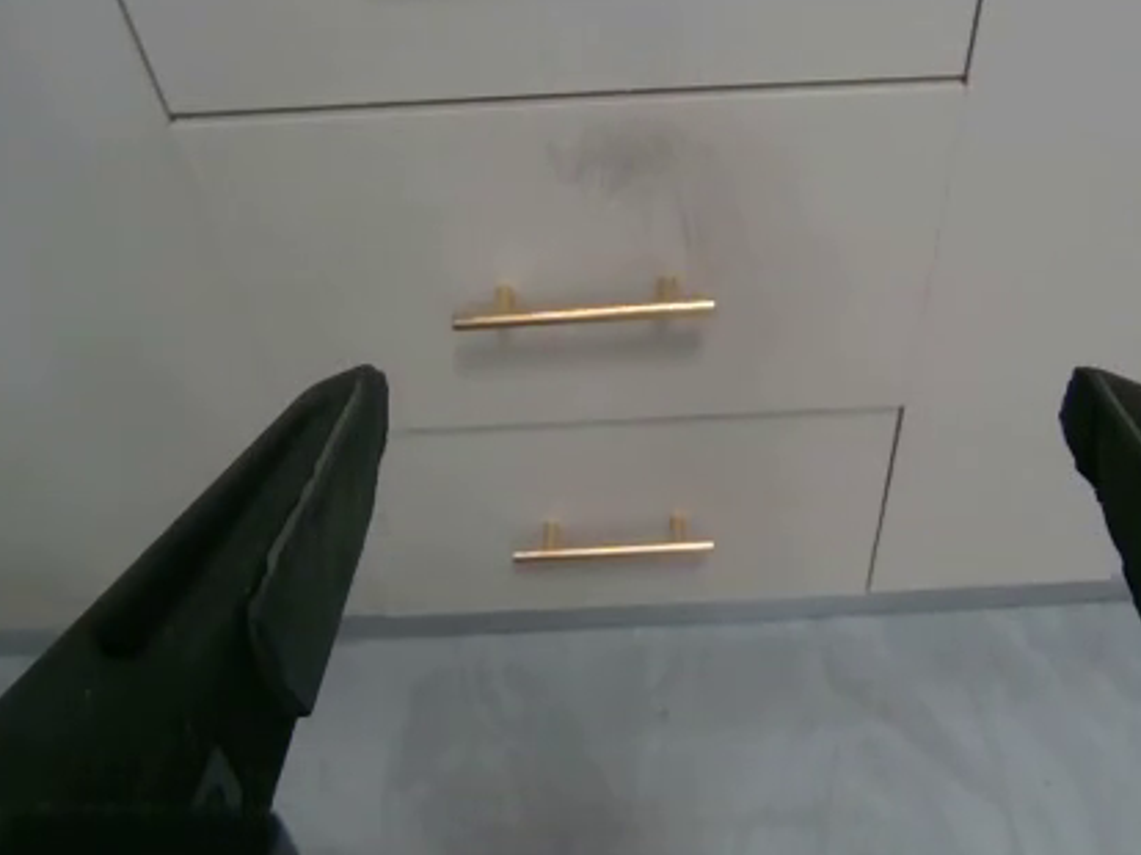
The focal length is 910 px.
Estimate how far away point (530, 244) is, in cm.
49.4
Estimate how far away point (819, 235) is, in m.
0.496
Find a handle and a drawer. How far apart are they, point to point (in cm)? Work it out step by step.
Handle: at (538, 555), depth ≈ 69.2 cm
Drawer: at (759, 197), depth ≈ 47.7 cm
Gap in the image plane ≈ 26.7 cm
Depth gap = 69.2 - 47.7 = 21.5 cm
Straight-line distance = sqrt(gap in the image plane^2 + depth gap^2) = sqrt(26.7^2 + 21.5^2) = 34.3 cm
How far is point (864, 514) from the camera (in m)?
0.684
